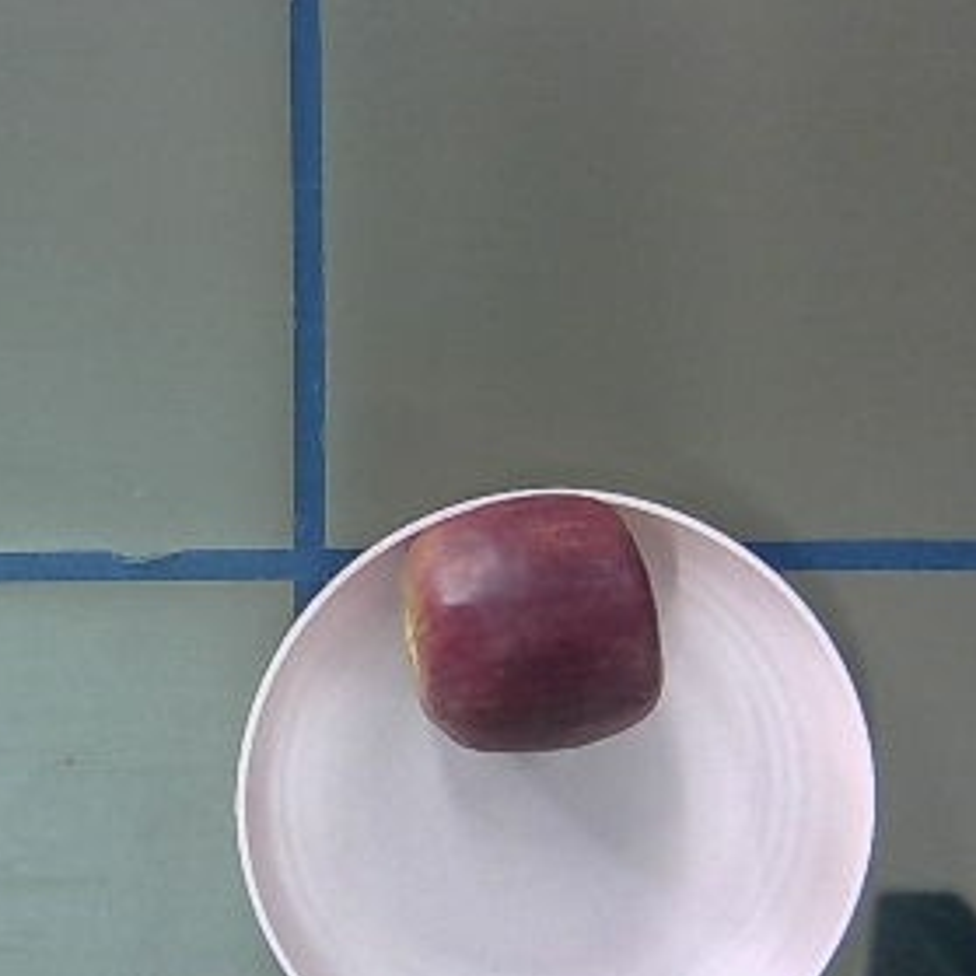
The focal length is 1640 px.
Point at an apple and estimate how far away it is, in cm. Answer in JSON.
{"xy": [529, 613], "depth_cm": 45.2}
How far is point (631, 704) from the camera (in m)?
0.46
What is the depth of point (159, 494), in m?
0.53
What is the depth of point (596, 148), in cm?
51.8
